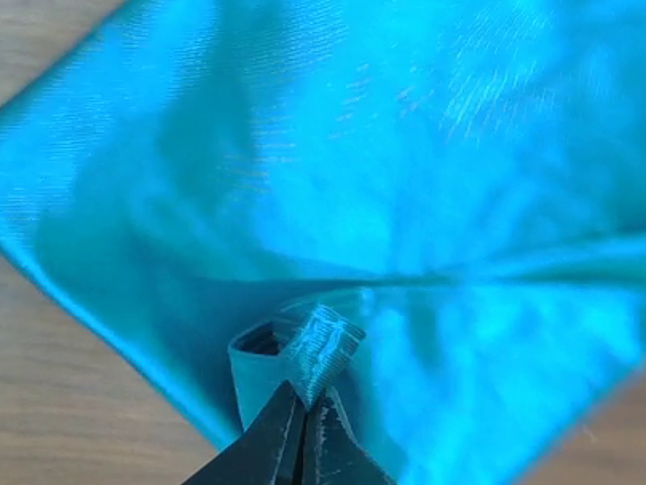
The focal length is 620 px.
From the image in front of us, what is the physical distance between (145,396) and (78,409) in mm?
23

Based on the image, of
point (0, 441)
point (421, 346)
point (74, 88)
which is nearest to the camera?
point (74, 88)

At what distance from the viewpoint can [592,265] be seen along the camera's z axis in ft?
0.84

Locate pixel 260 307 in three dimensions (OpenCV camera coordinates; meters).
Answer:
(-0.022, 0.023, 0.217)

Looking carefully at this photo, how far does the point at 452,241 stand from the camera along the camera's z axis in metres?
0.24

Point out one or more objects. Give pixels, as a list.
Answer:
- pinched cloth [310, 342]

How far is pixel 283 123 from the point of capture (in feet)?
0.68

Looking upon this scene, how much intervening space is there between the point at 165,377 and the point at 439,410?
11.0cm

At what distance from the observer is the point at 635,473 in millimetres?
291

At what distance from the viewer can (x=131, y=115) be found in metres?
0.19

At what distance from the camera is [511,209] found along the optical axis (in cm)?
24.2

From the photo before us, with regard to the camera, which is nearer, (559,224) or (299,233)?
(299,233)

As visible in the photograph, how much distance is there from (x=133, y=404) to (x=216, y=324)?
0.04m

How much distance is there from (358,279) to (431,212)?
0.04 m

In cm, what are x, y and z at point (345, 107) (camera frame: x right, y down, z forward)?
(0.8, -4.5, 21.4)

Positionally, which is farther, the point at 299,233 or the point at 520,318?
the point at 520,318

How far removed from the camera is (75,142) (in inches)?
7.19

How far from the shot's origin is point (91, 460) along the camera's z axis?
0.717 feet
